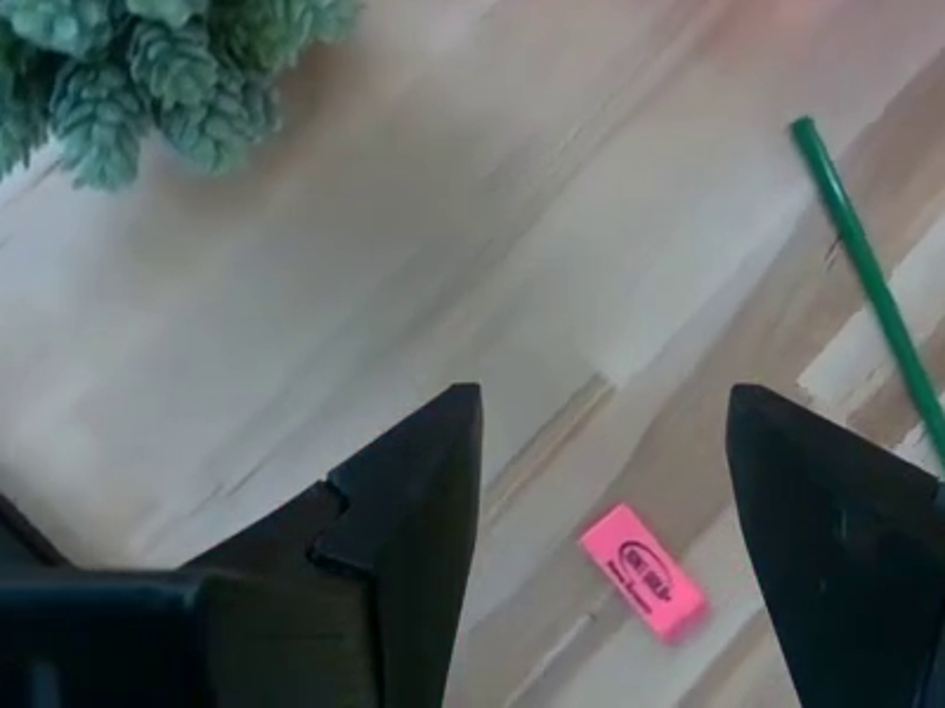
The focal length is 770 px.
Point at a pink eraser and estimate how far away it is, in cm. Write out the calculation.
Position in the image: (641, 572)
Edge pixels: (600, 520), (690, 626)
Apparent span = √((690 − 600)² + (626 − 520)²) = 139 px
True span ≈ 4.9 cm
Depth = focal length × true span ÷ apparent span = 770 × 4.9 ÷ 139 = 27.1 cm
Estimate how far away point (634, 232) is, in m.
0.28
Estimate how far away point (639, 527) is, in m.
0.27
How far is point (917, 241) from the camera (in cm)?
28.9
